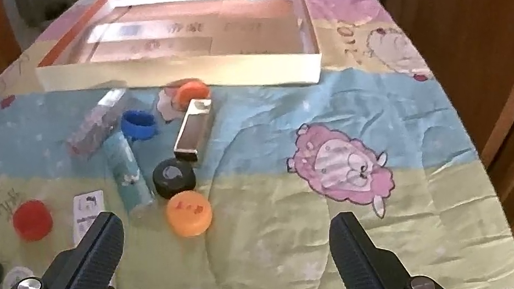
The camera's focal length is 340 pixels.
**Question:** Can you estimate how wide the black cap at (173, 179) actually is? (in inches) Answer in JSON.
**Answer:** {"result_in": 1.2}

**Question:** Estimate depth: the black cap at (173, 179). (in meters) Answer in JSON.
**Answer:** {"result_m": 0.229}

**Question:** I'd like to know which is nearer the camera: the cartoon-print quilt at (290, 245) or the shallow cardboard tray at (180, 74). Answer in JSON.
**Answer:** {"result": "cartoon-print quilt"}

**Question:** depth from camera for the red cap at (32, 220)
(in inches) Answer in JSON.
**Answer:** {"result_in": 8.3}

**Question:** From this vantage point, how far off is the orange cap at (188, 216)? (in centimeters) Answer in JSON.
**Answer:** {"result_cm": 20.7}

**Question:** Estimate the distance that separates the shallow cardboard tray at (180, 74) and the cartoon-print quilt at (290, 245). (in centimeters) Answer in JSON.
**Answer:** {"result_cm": 19.2}

